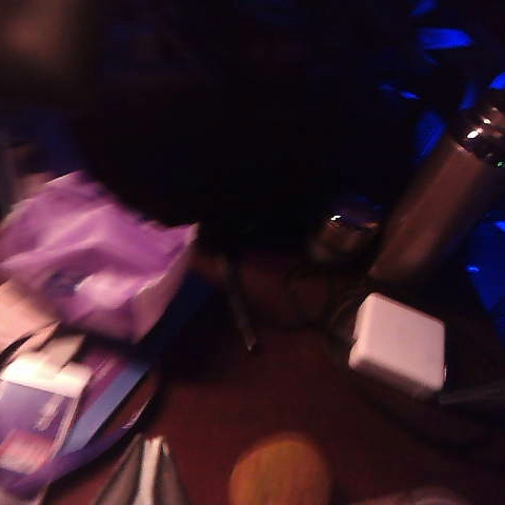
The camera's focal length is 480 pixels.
Query: How far is the purple plastic bag near (109, 267) from me, looking through this camera in inches?
Result: Its depth is about 14.3 inches.
Query: Width of the purple plastic bag near (109, 267) please. Measure in inches.
Result: 5.6 inches, roughly.
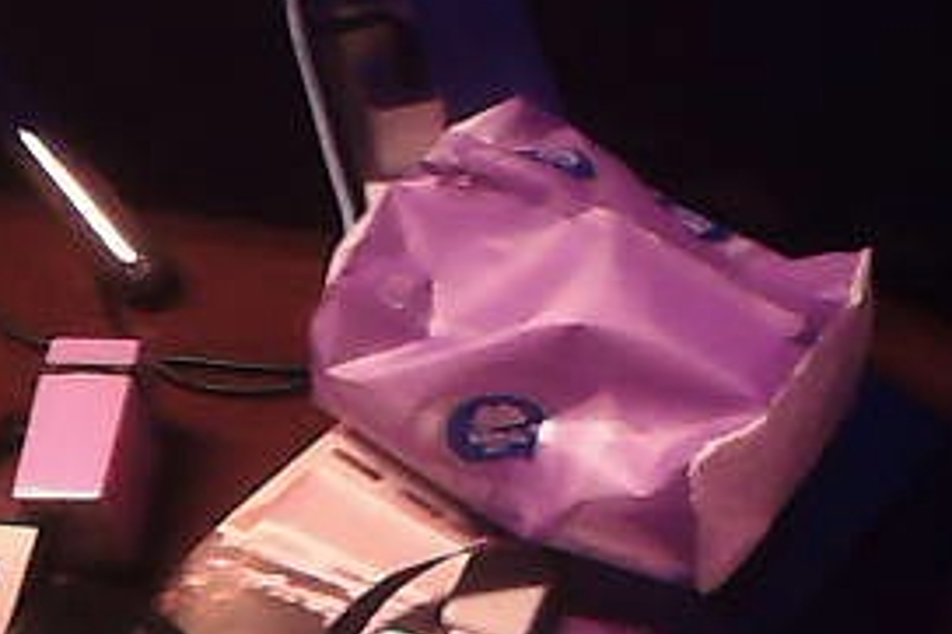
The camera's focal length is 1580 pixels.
Query: How far is the purple plastic bag near (610, 373) from me, looking through this camera in inches?
Result: Its depth is about 16.6 inches.
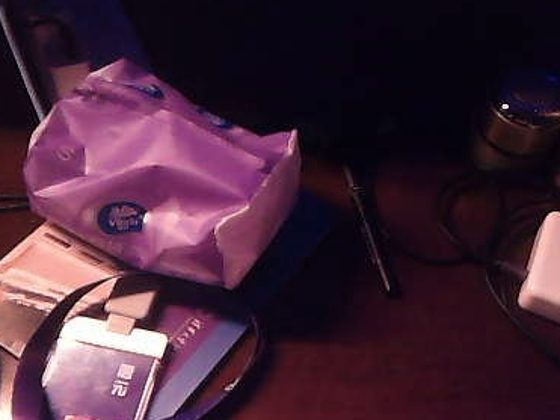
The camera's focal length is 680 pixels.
Query: How far is the purple plastic bag near (165, 186) from me, looking through this camera in inches?
Result: Its depth is about 15.3 inches.
